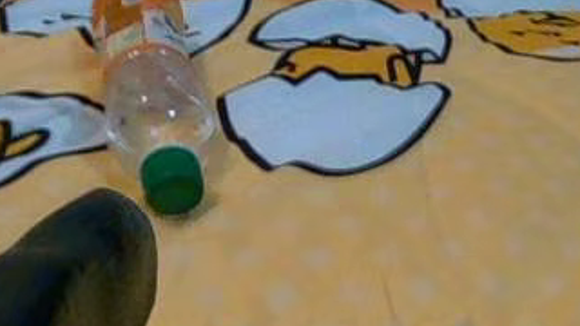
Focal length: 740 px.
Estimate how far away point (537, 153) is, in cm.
39.0
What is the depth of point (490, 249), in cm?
31.9
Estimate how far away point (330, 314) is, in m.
0.279
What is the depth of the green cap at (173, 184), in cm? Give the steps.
Actual size ≈ 2.9 cm
Edges: (164, 147), (180, 212)
Apparent size = √((180 − 164)² + (212 − 147)²) = 67 px
Distance = focal length × actual size ÷ apparent size = 740 × 2.9 ÷ 67 = 32.0 cm
